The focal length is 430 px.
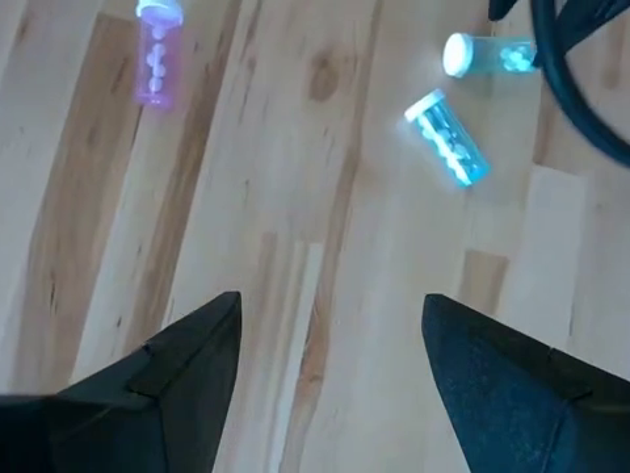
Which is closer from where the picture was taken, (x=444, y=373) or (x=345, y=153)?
(x=444, y=373)

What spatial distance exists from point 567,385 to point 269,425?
22.3 centimetres

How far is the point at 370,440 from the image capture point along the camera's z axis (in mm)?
264

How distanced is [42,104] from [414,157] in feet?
0.786

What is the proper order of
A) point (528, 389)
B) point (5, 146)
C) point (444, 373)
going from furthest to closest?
point (5, 146) → point (444, 373) → point (528, 389)

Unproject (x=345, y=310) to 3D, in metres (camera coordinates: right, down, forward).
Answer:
(0.019, 0.047, 0.271)

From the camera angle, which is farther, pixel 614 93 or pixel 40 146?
pixel 614 93

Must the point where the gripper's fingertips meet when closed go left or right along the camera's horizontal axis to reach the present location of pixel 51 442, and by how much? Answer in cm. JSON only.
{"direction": "left", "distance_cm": 2.9}

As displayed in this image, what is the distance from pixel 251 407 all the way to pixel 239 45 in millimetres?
232

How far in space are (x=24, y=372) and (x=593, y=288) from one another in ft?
1.211

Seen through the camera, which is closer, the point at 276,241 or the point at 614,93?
the point at 276,241

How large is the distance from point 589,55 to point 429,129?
0.146 metres

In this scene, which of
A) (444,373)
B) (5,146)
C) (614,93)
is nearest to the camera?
(444,373)

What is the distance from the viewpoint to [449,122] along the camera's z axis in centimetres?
28.1

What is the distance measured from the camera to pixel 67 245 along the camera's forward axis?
0.821ft

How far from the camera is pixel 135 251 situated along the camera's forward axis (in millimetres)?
256

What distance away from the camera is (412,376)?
27.3 centimetres

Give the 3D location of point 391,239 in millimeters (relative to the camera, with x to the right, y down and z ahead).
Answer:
(50, 2, 280)

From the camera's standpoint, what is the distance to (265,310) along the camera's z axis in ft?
0.864

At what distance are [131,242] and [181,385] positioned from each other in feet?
0.703

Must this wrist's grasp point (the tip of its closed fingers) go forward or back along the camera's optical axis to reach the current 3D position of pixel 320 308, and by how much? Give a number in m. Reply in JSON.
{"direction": "forward", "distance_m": 0.159}

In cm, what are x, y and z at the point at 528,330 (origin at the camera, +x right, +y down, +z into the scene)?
(14.3, 6.3, 28.8)

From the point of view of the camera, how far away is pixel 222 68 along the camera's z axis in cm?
27.7

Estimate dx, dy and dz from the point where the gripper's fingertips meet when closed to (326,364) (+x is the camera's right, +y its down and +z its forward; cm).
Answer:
(0.0, 6.0, 15.6)

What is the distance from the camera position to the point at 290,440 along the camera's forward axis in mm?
257

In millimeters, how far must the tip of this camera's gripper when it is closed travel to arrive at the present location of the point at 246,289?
162

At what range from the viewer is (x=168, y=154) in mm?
265
